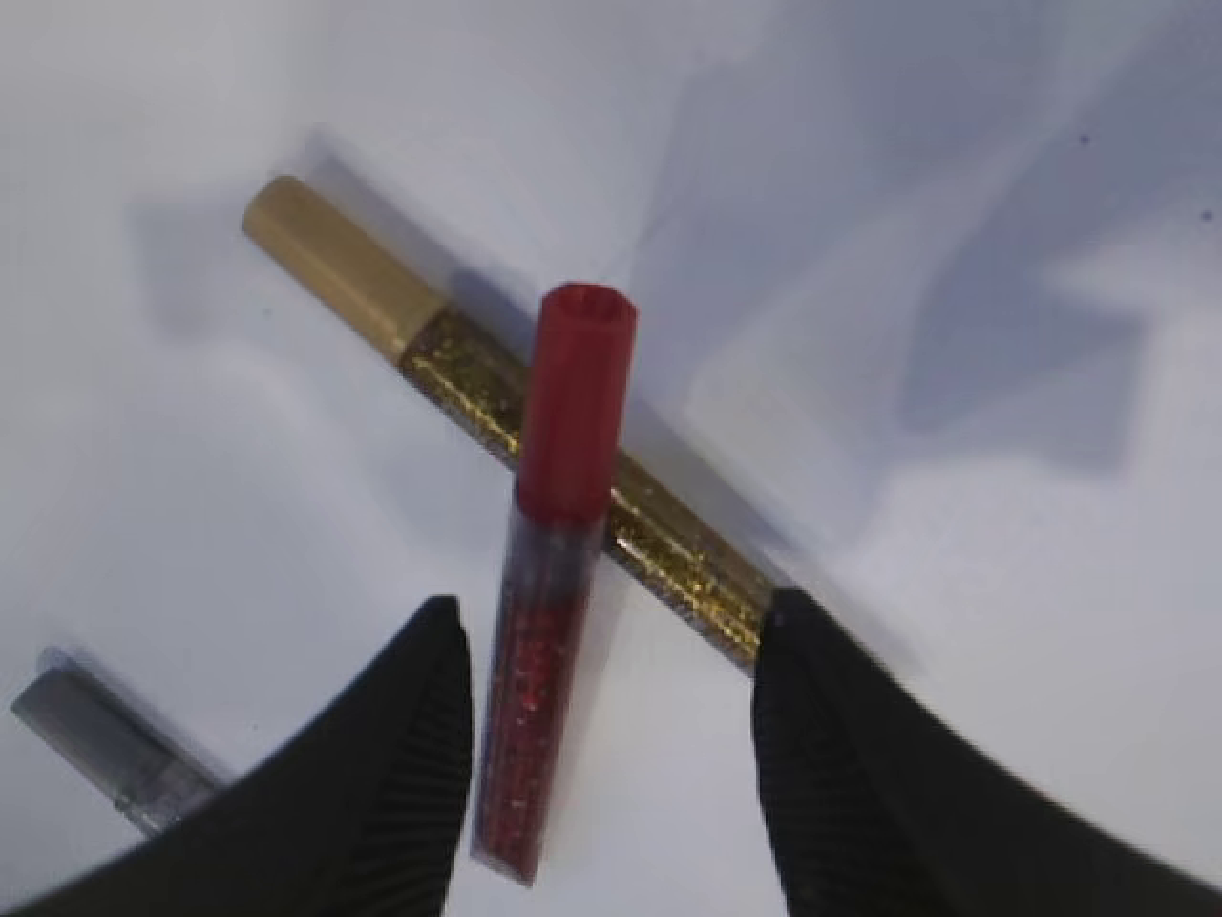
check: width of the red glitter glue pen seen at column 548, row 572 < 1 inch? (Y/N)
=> Y
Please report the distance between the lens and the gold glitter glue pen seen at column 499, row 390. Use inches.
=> about 5.7 inches
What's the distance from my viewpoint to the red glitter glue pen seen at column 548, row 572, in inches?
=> about 5.5 inches
